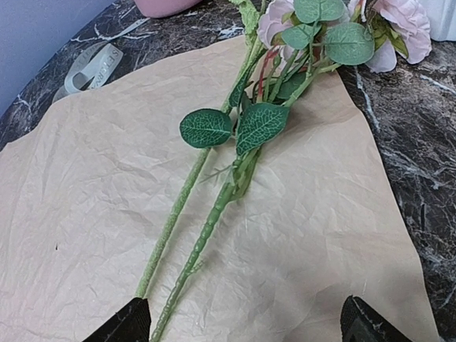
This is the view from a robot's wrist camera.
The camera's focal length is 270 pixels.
### If grasping right here misses the vase located at x=156, y=3, should the retry be further to the right or left in the camera view?
left

### For the shortest reach from an image edge to the paper wrap located at x=316, y=236, should the arm enter from the right or left edge?
right

### Would shifting the gripper slightly leftward, as seen by the camera, bring it nearer to the vase located at x=156, y=3?
yes

